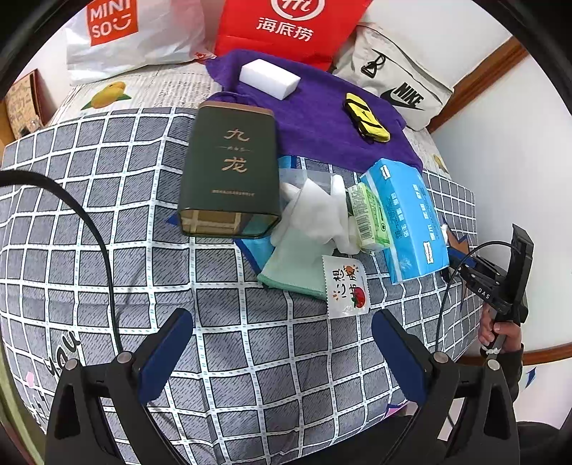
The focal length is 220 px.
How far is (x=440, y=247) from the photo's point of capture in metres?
0.23

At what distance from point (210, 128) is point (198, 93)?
159 mm

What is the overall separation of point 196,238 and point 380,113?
0.42 meters

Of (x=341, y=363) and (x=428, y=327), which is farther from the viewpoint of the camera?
(x=428, y=327)

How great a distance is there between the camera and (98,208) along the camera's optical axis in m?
0.16

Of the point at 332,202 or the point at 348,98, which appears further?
the point at 348,98

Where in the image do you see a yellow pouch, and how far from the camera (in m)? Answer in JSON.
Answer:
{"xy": [366, 116], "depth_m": 0.314}

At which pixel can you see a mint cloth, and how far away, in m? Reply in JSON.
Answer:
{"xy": [291, 267], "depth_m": 0.201}

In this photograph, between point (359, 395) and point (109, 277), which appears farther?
point (359, 395)

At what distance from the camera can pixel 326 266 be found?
217mm

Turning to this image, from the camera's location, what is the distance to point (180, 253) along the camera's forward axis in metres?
0.18

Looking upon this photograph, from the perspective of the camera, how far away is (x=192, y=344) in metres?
0.15

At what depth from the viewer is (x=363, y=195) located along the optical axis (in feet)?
0.75

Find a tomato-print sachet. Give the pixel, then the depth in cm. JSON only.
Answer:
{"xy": [345, 286], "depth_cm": 21.7}

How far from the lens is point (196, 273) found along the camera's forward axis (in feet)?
0.58

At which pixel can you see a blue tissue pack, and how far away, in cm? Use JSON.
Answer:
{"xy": [404, 218], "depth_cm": 22.7}

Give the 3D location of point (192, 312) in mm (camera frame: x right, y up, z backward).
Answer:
(-74, -53, -165)

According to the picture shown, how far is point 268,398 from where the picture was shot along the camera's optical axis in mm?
167

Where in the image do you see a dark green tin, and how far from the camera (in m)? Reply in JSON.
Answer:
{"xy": [228, 171], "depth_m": 0.154}

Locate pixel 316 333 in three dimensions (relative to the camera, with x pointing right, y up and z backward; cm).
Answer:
(3.3, -8.3, -20.2)

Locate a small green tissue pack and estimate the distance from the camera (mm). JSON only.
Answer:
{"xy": [368, 214], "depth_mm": 222}

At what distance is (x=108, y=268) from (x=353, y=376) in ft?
0.89

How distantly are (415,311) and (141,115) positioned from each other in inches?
17.36
